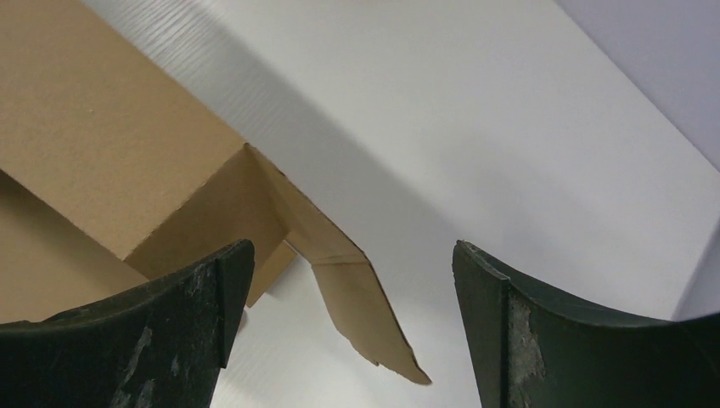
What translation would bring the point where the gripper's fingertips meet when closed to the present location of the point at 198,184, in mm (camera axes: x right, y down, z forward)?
(-55, -25, -17)

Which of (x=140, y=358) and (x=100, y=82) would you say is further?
(x=100, y=82)

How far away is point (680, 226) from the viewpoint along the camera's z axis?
43.7 centimetres

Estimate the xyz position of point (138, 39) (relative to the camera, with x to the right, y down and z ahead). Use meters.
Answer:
(-0.192, -0.137, 0.307)

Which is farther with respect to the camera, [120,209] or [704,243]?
[704,243]

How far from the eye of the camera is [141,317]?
0.246 feet

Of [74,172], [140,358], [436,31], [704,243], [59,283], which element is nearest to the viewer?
[140,358]

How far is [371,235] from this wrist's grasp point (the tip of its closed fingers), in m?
0.192

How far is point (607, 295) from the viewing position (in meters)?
0.400

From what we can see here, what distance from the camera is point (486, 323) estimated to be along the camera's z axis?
0.350ft

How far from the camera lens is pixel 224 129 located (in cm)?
14.1

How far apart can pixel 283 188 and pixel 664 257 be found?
475 mm

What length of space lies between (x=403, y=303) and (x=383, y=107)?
0.186 meters

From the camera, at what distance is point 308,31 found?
34.5 cm

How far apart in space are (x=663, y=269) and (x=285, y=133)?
45.1 cm

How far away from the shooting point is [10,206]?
272 mm

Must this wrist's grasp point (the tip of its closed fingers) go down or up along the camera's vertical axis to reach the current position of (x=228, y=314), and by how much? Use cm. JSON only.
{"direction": "down", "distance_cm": 1.8}

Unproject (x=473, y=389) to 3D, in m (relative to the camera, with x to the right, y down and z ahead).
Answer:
(0.102, 0.179, 0.350)

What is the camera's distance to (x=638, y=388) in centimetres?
5.2

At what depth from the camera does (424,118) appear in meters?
0.367

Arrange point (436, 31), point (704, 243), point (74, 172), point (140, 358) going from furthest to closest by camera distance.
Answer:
point (704, 243) → point (436, 31) → point (74, 172) → point (140, 358)

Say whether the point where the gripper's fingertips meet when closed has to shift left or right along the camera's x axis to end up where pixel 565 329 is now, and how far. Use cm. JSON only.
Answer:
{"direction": "right", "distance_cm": 4.1}

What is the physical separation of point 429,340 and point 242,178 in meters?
0.262

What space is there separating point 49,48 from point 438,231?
30.4 centimetres

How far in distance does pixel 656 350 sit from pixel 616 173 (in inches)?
17.86

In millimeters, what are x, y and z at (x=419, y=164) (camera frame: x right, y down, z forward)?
(51, -37, 360)
